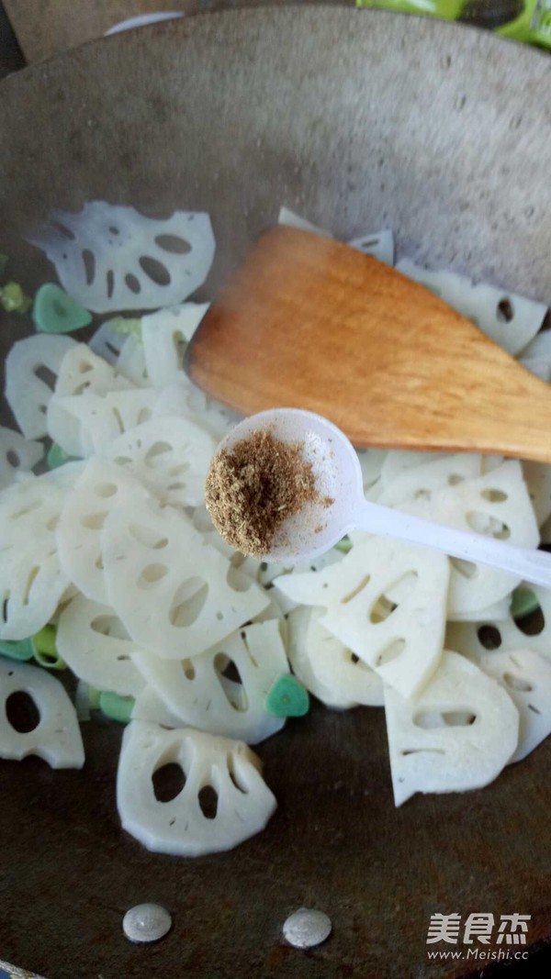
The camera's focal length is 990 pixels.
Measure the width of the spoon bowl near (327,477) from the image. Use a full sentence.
The real-world width of the spoon bowl near (327,477) is close to 3.3 cm.
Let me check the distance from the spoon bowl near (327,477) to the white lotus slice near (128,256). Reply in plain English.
Straight-line distance, the spoon bowl near (327,477) to the white lotus slice near (128,256): 10.1 cm.
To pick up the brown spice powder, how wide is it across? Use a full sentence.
Measured across, the brown spice powder comes to 2.3 cm.
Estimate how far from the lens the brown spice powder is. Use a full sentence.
The brown spice powder is at a depth of 22.1 cm.
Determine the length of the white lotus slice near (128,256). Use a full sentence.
The longest visible dimension of the white lotus slice near (128,256) is 5.2 cm.
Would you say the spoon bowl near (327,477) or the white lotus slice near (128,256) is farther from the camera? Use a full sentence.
Looking at the spoon bowl near (327,477) and the white lotus slice near (128,256), the one further back is the white lotus slice.
